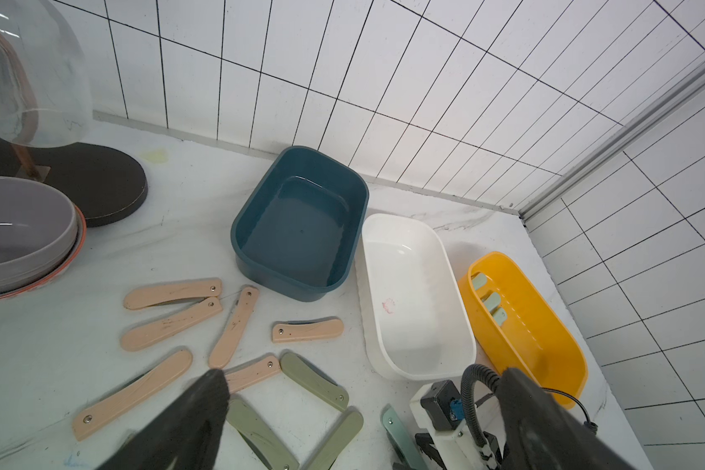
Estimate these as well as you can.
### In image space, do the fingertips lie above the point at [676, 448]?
yes

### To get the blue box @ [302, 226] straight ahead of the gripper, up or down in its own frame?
down

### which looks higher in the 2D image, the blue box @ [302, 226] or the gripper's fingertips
the blue box @ [302, 226]

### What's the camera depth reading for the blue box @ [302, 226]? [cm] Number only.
47

